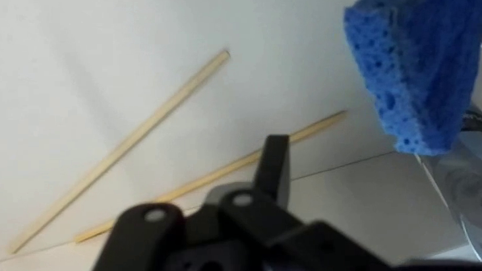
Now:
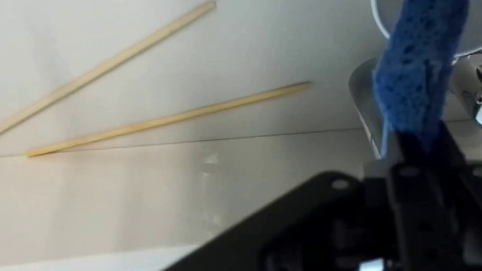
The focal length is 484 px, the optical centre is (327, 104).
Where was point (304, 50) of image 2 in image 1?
[331, 80]
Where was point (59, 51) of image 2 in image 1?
[83, 133]
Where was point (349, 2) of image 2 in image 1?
hidden
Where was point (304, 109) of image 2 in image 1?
[344, 139]
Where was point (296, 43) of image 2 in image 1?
[321, 74]
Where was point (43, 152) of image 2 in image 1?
[90, 236]
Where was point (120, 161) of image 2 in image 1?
hidden
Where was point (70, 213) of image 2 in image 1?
out of view
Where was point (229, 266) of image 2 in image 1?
on the gripper
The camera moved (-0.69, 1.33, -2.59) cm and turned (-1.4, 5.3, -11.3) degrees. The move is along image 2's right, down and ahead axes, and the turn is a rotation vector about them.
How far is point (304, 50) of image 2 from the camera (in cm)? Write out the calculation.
In image 1: (331, 80)
Lens distortion: small
With the camera's turn undone = (331, 80) rotated by (1.4, -5.3, 11.3) degrees = (292, 65)
Disparity in y = 65 - 50 = 15 px
Pixels from centre = 65 - 104 = -39 px
Depth = (focal length * move down - pixels from centre * move ahead) / disparity = (484 * 1.33 - (-39) * (-2.59)) / 15 = (643.72 - 101.01) / 15 = 542.71 / 15 = 36.2 cm
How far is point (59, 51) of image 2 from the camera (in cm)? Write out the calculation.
In image 1: (83, 133)
Lens distortion: small
With the camera's turn undone = (83, 133) rotated by (1.4, -5.3, 11.3) degrees = (24, 67)
Disparity in x = 24 - 59 = -35 px
Pixels from centre = 24 - 327 = -303 px
Depth = (focal length * move right - pixels from centre * move ahead) / disparity = (484 * (-0.69) - (-303) * (-2.59)) / (-35) = (-333.96 - 784.77) / (-35) = -1118.73 / (-35) = 32.0 cm
